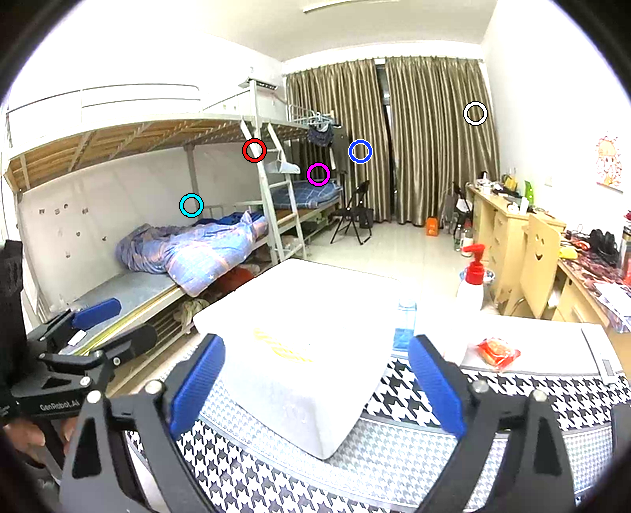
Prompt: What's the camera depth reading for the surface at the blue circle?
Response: 3.40 meters

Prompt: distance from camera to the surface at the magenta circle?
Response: 3.85 meters

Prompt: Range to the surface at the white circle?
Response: 2.37 meters

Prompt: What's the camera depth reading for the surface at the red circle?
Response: 1.65 meters

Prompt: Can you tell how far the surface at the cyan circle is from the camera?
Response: 2.32 meters

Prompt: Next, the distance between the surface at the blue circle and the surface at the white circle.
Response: 1.96 meters

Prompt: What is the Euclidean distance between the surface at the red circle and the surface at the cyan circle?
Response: 1.13 meters

